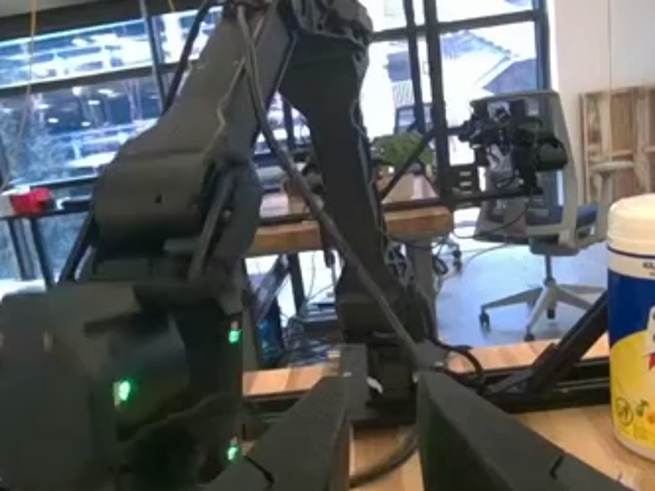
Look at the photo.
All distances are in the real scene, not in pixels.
| the point at (x=320, y=472) ↔ the point at (x=498, y=476) distance | 0.02 m |
| the point at (x=231, y=129) to the point at (x=565, y=30) dist | 4.89 m |
| camera-to-point at (x=498, y=476) distance | 0.07 m |
| z offset the point at (x=565, y=30) from the point at (x=535, y=277) | 0.99 m |
| which nearer the point at (x=320, y=472) vs the point at (x=644, y=73) | the point at (x=320, y=472) |
| the point at (x=231, y=129) range from camera | 0.35 m |
